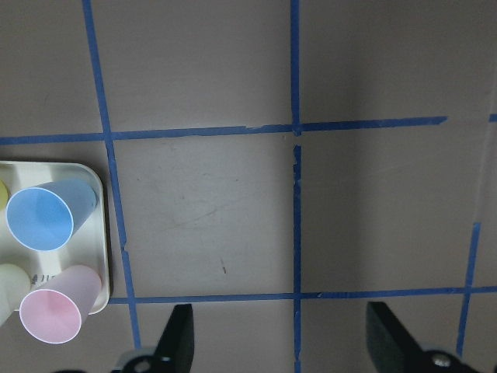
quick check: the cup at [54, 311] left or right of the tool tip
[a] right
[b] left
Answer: b
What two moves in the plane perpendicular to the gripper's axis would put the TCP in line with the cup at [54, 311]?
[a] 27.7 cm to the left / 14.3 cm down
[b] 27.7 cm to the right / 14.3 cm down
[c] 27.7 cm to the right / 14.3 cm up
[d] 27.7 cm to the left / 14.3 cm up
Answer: a
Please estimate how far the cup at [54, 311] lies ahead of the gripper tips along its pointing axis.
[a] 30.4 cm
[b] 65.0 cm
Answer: a
